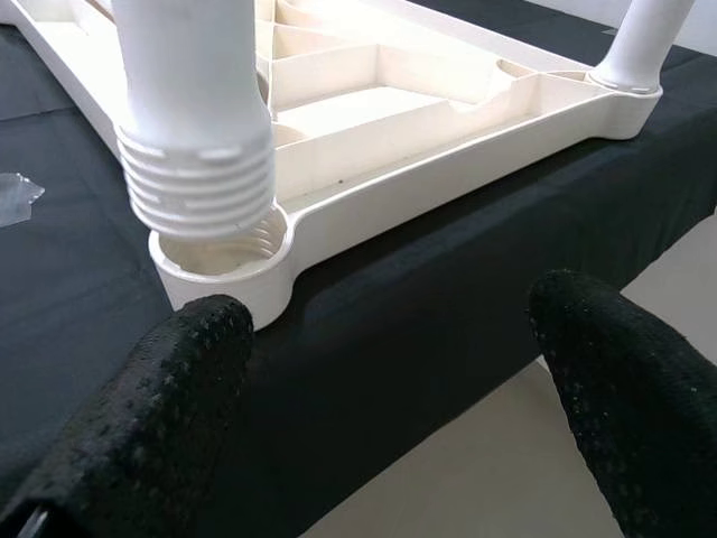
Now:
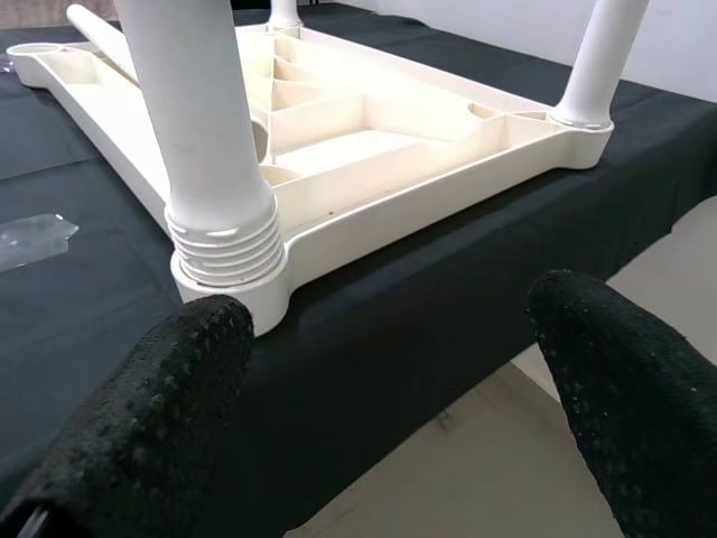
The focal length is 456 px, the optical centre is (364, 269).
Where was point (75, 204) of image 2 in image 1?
[43, 164]
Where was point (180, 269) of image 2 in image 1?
[160, 248]
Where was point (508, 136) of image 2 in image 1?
[541, 99]
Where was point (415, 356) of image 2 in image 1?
[434, 351]
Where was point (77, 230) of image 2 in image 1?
[43, 193]
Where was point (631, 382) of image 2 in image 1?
on the gripper
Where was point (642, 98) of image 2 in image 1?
[683, 61]
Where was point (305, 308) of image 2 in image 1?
[311, 297]
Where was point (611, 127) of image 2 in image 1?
[659, 92]
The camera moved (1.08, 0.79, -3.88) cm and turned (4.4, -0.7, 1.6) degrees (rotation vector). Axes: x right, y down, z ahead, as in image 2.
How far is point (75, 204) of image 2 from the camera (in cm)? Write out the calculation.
In image 1: (43, 164)
Lens distortion: small
Without the rotation = (43, 164) rotated by (-4.4, 0.7, -1.6) degrees = (53, 210)
Parallax in x = 53 − 75 = -22 px
Pixels from centre = 53 − 364 = -311 px
Depth = (focal length × move right − pixels from centre × move ahead) / parallax = (456 × 1.08 − (-311) × (-3.88)) / (-22) = (492.48 − 1206.68) / (-22) = -714.2 / (-22) = 32.5 cm
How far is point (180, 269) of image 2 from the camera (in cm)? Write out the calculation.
In image 1: (160, 248)
Lens distortion: small
Without the rotation = (160, 248) rotated by (-4.4, 0.7, -1.6) degrees = (167, 289)
Parallax in y = 289 − 269 = 20 px
Pixels from centre = 289 − 269 = 20 px
Depth = (focal length × move down − pixels from centre × move ahead) / parallax = (456 × 0.79 − 20 × (-3.88)) / 20 = (360.24 − (-77.6)) / 20 = 437.84 / 20 = 21.9 cm
